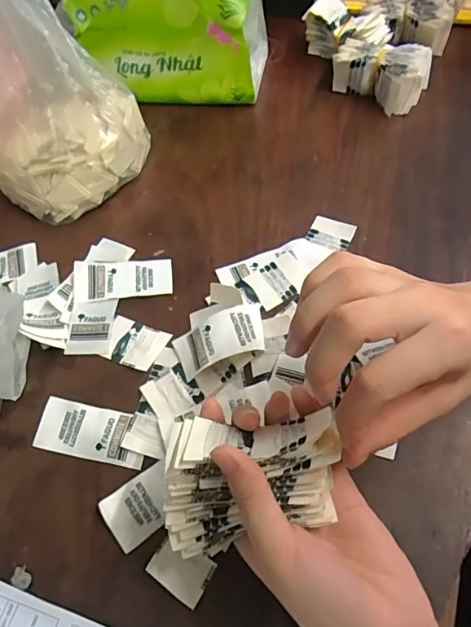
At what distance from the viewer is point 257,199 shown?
412mm

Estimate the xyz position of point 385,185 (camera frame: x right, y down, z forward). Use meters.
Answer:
(0.131, -0.112, 0.407)

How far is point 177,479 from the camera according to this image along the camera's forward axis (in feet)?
0.79

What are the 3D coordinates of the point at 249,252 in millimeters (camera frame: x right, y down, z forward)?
(12, -50, 382)

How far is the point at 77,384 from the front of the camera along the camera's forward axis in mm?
336

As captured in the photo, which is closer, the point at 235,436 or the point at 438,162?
the point at 235,436

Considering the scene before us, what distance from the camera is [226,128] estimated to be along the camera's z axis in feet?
1.51

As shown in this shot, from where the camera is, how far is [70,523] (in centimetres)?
29.2

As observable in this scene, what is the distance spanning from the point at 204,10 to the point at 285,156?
0.14 meters

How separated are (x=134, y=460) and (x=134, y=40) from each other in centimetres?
38.3

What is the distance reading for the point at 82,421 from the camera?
1.058 ft

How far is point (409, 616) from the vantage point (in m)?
0.21

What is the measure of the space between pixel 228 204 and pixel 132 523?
0.26 m

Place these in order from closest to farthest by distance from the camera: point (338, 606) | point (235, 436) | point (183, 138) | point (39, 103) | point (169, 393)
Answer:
point (338, 606)
point (235, 436)
point (169, 393)
point (39, 103)
point (183, 138)

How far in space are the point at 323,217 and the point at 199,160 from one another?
0.14 m

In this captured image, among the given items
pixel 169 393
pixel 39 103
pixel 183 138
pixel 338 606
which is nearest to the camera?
pixel 338 606

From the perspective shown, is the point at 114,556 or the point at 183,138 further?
the point at 183,138

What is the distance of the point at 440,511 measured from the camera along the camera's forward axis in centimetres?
27.6

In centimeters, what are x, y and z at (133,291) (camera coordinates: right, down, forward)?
(-8.1, -1.7, 37.1)

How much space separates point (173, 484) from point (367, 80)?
408 mm

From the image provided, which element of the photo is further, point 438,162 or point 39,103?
point 438,162

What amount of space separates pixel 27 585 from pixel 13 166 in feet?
1.03

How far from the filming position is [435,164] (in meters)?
0.41
